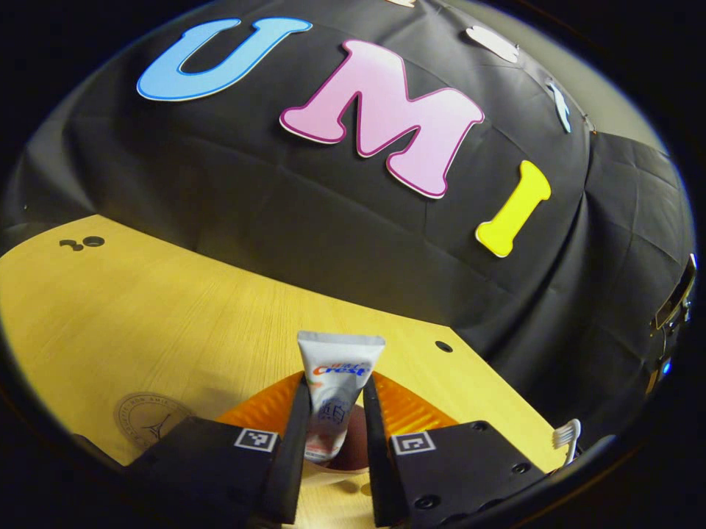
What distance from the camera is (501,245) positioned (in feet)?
1.758

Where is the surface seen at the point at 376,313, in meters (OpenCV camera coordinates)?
(0.060, 0.137, 0.571)

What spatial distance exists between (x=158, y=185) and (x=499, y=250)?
82.2cm

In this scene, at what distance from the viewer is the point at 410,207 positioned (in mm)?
462

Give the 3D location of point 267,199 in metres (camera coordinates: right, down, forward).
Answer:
(-0.159, -0.139, 0.405)

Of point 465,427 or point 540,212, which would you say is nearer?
point 465,427

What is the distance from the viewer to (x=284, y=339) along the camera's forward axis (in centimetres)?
32.3

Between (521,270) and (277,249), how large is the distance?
27.22 inches

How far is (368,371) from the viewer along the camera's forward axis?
112 mm

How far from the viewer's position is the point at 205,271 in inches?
15.48

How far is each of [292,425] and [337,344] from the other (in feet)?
0.161

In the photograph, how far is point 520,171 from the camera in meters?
0.452

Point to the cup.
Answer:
(352, 449)

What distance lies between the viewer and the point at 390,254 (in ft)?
1.676

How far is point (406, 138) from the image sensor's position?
38.7 cm

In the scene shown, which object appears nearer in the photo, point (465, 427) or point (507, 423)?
point (465, 427)

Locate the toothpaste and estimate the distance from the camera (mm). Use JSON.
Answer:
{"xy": [335, 386], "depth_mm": 112}

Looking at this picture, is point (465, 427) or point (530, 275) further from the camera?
point (530, 275)

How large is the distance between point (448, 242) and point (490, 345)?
0.555 metres
